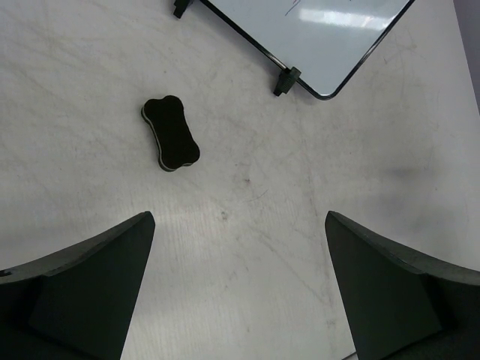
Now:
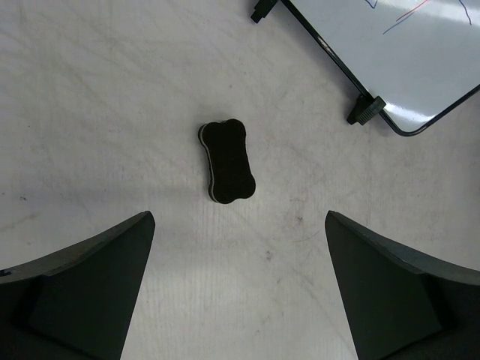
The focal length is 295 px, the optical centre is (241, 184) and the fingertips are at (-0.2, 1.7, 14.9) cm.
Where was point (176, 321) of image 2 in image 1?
[146, 284]
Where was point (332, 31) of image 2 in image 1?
[244, 17]
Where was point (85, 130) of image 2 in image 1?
[35, 117]
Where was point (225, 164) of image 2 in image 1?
[169, 134]
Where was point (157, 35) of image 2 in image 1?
[91, 33]
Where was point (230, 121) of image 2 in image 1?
[167, 97]
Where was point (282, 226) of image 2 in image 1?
[232, 188]
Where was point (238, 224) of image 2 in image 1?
[191, 189]
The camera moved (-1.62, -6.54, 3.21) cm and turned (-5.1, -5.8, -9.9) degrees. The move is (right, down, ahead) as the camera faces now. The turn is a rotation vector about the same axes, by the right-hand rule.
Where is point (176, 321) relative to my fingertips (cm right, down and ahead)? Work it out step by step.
Same point in image 1: (146, 284)
Lens distortion: small
Corrected for the turn = (146, 284) rotated by (5.1, 5.8, 9.9) degrees = (167, 239)
Parallax in y = 239 - 321 = -82 px
Pixels from centre = 239 - 184 = 55 px
Depth = (focal length · move down - pixels from centre · move ahead) / parallax = (295 · (-6.54) - 55 · 3.21) / (-82) = (-1929.3 - 176.55) / (-82) = -2105.85 / (-82) = 25.7 cm
Right of the camera = (x - centre x) · depth / focal length = (176 - 241) · 25.7 / 295 = -5.7 cm
Down from the camera = (y - centre y) · depth / focal length = (321 - 184) · 25.7 / 295 = 11.9 cm
From the fingertips = (right, down, depth) - fingertips = (-5.7, 11.9, 25.7) - (-0.2, 1.7, 14.9) = (-5.5, 10.2, 10.8) cm
Between the fingers? no
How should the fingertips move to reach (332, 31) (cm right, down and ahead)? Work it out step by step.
Same point in image 1: (244, 17)
Lens distortion: small
Corrected for the turn = (244, 17) rotated by (5.1, 5.8, 9.9) degrees = (308, -16)
Parallax in y = -16 - 31 = -47 px
Pixels from centre = -16 - 184 = -200 px
Depth = (focal length · move down - pixels from centre · move ahead) / parallax = (295 · (-6.54) - (-200) · 3.21) / (-47) = (-1929.3 - (-642)) / (-47) = -1287.3 / (-47) = 27.4 cm
Right of the camera ≈ 8.5 cm
Down from the camera ≈ -14.4 cm
From the fingertips = (right, down, depth) - fingertips = (8.5, -14.4, 27.4) - (-0.2, 1.7, 14.9) = (8.7, -16.1, 12.5) cm
Between the fingers? no
